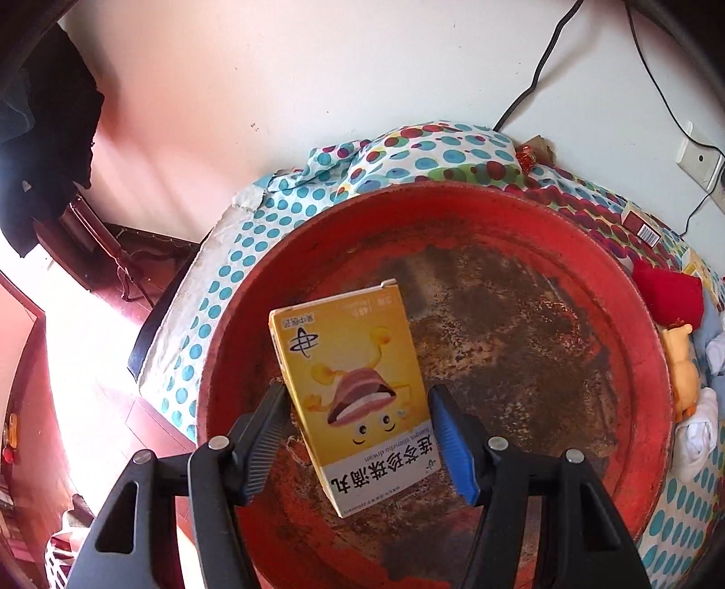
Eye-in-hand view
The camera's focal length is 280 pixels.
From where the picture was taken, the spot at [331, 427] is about 9.5 cm away.
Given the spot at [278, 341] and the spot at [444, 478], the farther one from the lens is the spot at [444, 478].
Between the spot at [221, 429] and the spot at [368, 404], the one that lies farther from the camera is the spot at [221, 429].
